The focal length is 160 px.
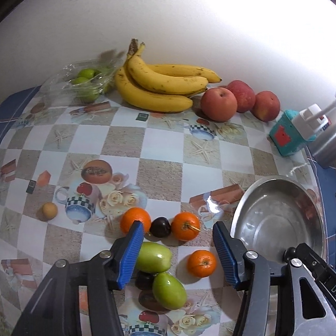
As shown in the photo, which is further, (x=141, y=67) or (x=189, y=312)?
(x=141, y=67)

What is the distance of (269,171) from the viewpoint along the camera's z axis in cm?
26.9

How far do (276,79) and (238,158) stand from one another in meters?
0.29

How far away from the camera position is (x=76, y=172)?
0.23 m

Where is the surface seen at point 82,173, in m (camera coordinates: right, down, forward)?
(-0.137, 0.007, 0.228)

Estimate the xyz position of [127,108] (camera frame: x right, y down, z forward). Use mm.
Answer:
(-84, -124, 305)

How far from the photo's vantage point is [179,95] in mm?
291

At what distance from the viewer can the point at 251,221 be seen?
0.22m

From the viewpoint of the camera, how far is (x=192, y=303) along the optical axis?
0.505ft

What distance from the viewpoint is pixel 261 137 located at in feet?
1.02

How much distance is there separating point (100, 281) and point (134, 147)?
0.726 ft

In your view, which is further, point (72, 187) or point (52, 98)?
point (52, 98)

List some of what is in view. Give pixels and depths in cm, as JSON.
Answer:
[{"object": "table", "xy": [158, 178], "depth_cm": 23.7}, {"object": "dark plum", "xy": [160, 227], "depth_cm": 18.5}]

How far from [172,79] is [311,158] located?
1.414 feet

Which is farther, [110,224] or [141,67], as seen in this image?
[141,67]

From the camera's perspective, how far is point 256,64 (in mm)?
302

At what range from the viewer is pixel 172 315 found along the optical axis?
142mm

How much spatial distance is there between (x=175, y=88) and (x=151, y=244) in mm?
261
